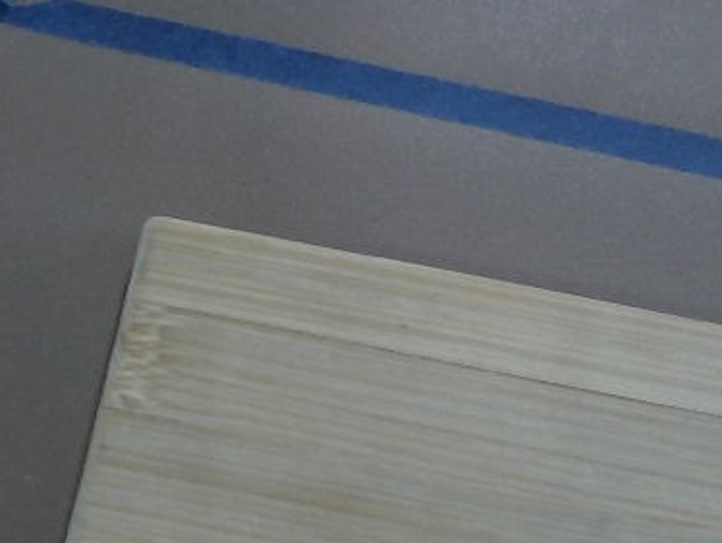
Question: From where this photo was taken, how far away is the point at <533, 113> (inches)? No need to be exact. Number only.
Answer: 9

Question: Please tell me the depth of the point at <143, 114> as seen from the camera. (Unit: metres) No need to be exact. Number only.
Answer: 0.21

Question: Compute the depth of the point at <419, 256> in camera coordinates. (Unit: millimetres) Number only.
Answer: 210

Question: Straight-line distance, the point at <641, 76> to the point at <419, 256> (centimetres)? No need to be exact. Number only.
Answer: 7

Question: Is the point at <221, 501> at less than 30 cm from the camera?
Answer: yes

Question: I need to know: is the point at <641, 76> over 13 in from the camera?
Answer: no

